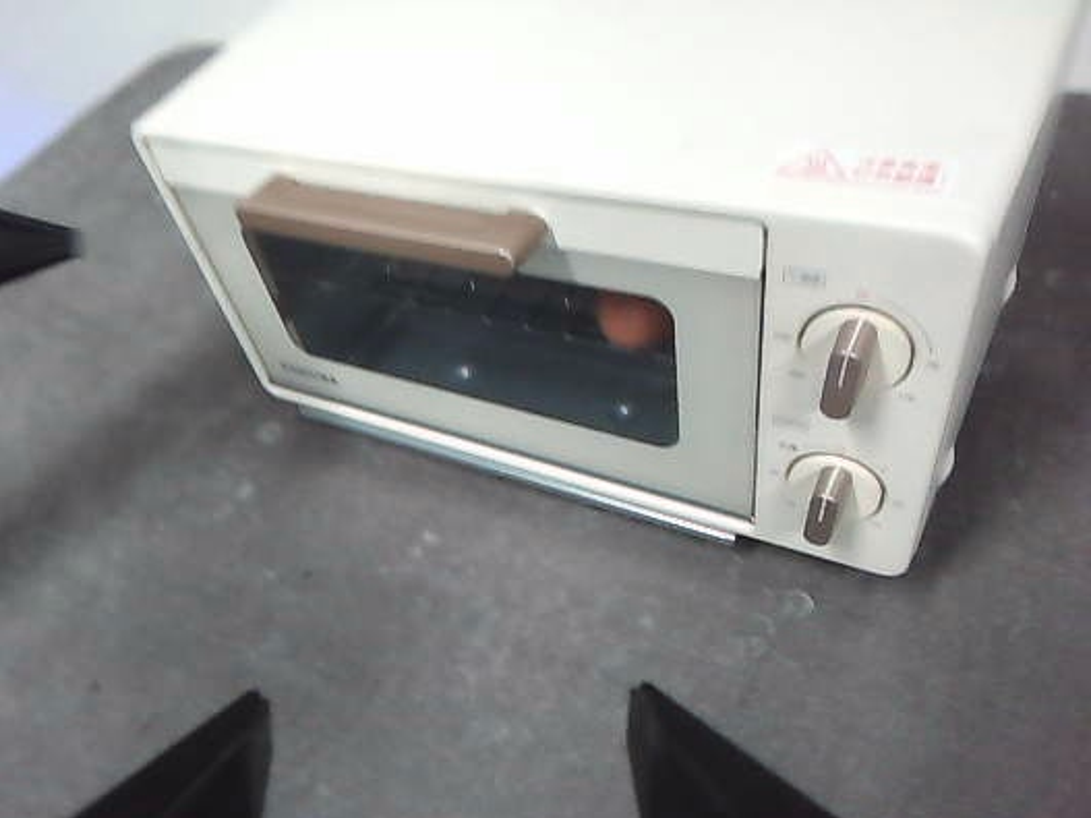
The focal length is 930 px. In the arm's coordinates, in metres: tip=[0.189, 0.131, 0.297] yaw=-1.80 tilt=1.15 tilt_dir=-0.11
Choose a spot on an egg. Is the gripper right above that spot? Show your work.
Egg: at (634, 319)
Where the gripper would land: below the picture
Offset right in the picture ≈ 0.044 m
Offset up in the picture ≈ 0.252 m
Picture right, in the arm's axes = (cos(yaw), sin(yaw)) = (cos(-1.80), sin(-1.80)) = (-0.227, -0.974)
Picture up, in the arm's axes = (-sin(yaw), cos(yaw)) = (0.974, -0.227)
Move = offset right * picture right + offset up * picture up = 0.044 * (-0.227, -0.974) + 0.252 * (0.974, -0.227) = (0.235, -0.100) m
Goal = tip + move = (0.189, 0.131) + (0.235, -0.100) = (0.424, 0.031) m
Distance to move = sqrt(0.235^2 + (-0.100)^2) = 0.255 m
Lined up (within 0.02 m)? 0.255 >= 0.02, so no
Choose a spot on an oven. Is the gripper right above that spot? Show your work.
Oven: at (595, 249)
Where the gripper would land: below the picture
Offset right in the picture ≈ 0.033 m
Offset up in the picture ≈ 0.237 m
Picture right, in the arm's axes = (cos(yaw), sin(yaw)) = (cos(-1.80), sin(-1.80)) = (-0.227, -0.974)
Picture up, in the arm's axes = (-sin(yaw), cos(yaw)) = (0.974, -0.227)
Move = offset right * picture right + offset up * picture up = 0.033 * (-0.227, -0.974) + 0.237 * (0.974, -0.227) = (0.223, -0.086) m
Goal = tip + move = (0.189, 0.131) + (0.223, -0.086) = (0.412, 0.045) m
Distance to move = sqrt(0.223^2 + (-0.086)^2) = 0.239 m
Lined up (within 0.02 m)? 0.239 >= 0.02, so no
